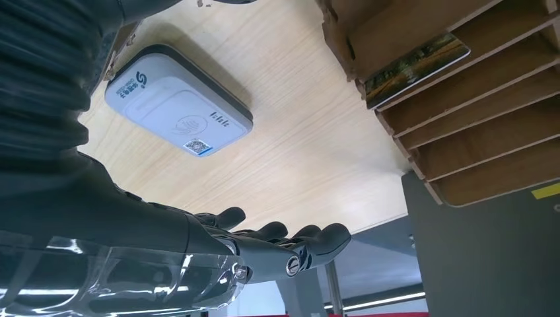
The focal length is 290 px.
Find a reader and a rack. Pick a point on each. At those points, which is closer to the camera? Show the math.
Reader: pixel (177, 109), depth ≈ 26.3 cm
Rack: pixel (476, 86), depth ≈ 17.6 cm
Depths: 17.6 < 26.3
Closer: rack
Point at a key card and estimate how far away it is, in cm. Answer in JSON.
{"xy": [415, 69], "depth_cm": 14.8}
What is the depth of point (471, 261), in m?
0.294
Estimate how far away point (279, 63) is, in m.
0.264
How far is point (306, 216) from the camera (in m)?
0.599
